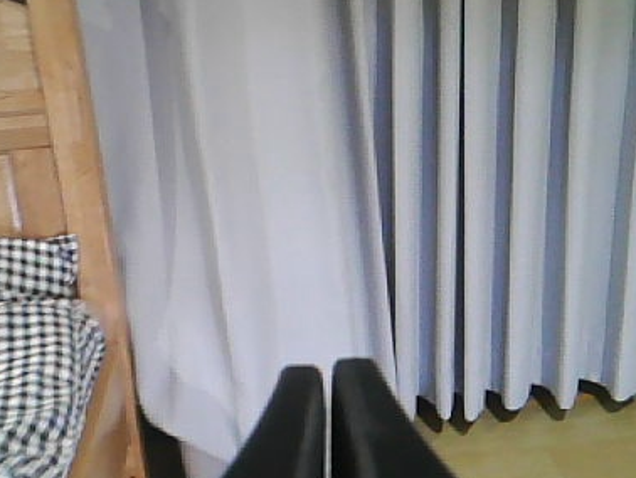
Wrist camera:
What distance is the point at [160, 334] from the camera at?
1.470 m

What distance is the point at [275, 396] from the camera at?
0.105 m

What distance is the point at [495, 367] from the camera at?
1.801 m

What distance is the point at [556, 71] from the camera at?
1.595 m

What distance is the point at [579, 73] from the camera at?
1.548 m

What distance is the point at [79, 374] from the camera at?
1.145 m

